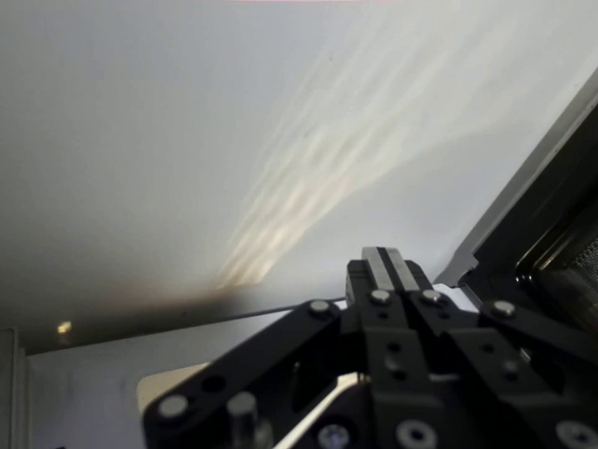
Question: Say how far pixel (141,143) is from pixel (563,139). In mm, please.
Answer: roughly 294 mm

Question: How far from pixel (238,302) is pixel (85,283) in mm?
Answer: roughly 105 mm

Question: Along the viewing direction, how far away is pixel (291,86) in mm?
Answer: roughly 203 mm

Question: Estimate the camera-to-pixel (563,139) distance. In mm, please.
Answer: roughly 315 mm

